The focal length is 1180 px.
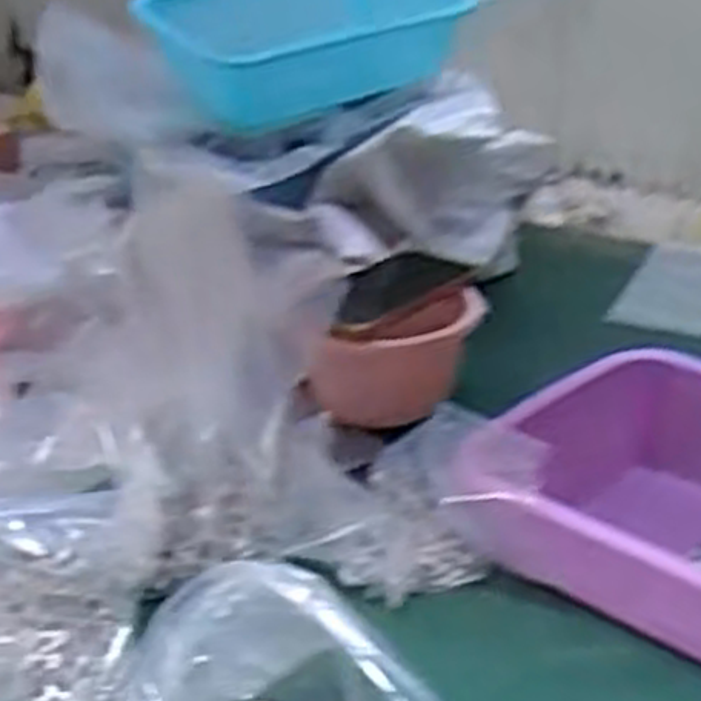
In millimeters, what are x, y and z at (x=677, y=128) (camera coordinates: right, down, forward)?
(568, -385, 2042)

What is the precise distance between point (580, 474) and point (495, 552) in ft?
0.371

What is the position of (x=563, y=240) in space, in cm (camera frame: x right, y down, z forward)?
(22.3, -11.4, 122.9)

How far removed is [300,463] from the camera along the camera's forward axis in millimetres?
764

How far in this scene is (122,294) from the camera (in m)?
0.875

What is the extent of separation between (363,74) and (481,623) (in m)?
0.506

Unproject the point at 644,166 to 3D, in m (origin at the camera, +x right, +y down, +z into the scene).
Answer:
(0.529, -0.328, 2.108)

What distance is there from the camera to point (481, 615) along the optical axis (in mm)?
680

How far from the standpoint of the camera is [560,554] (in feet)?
2.178

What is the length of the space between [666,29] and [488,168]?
918mm

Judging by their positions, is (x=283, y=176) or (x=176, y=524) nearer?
(x=176, y=524)

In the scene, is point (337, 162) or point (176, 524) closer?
point (176, 524)

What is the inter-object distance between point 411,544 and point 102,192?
0.455 metres

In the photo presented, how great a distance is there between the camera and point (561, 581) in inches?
26.59

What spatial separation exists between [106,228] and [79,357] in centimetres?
21.8

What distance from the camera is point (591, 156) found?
2076 millimetres

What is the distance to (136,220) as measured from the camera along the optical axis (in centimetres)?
96.3

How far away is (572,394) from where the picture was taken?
2.586 feet

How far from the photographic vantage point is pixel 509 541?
2.247 ft

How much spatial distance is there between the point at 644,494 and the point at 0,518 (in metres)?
0.412
